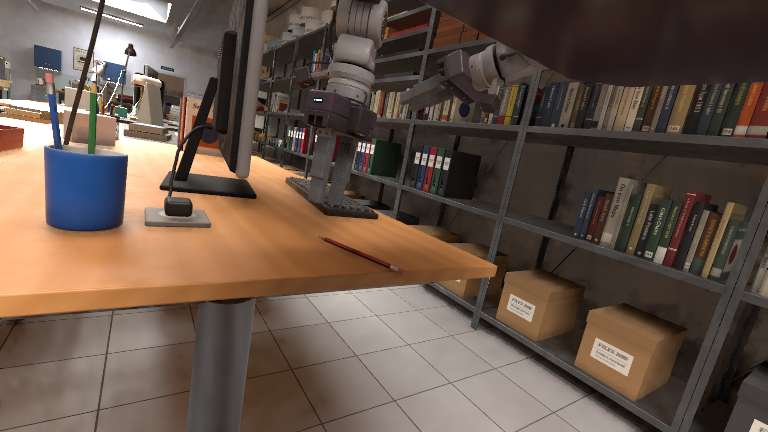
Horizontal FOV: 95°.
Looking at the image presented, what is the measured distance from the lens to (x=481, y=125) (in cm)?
207.2

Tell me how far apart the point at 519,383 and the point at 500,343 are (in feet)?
1.132

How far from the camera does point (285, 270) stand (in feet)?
1.398

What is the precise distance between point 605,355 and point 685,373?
550mm

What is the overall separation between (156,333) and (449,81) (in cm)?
154.3

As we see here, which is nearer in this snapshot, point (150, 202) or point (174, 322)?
point (150, 202)

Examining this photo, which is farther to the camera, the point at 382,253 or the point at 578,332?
the point at 578,332

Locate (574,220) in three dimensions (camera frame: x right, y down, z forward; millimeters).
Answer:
(1161, 27, 2144)

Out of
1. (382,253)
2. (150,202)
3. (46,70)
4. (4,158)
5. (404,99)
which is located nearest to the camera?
(382,253)

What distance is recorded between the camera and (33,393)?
107.4 cm

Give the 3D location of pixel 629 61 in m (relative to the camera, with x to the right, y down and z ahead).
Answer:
(0.198, -0.124, 0.283)

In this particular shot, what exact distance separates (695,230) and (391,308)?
1.462 meters

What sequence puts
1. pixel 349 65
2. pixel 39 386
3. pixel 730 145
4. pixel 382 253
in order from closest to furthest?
1. pixel 349 65
2. pixel 382 253
3. pixel 39 386
4. pixel 730 145

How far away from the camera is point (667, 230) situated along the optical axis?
4.419ft

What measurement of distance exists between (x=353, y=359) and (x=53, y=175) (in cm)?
134.7

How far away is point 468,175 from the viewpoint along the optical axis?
7.978 ft

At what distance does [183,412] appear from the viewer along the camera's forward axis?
1106 millimetres

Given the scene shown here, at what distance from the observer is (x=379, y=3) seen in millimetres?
484

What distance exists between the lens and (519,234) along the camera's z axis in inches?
96.33

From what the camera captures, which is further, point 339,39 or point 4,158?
point 4,158

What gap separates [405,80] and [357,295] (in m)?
1.649

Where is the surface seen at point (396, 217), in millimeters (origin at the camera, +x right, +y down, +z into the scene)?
(97, 12, 2741)

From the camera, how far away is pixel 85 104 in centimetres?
441.1
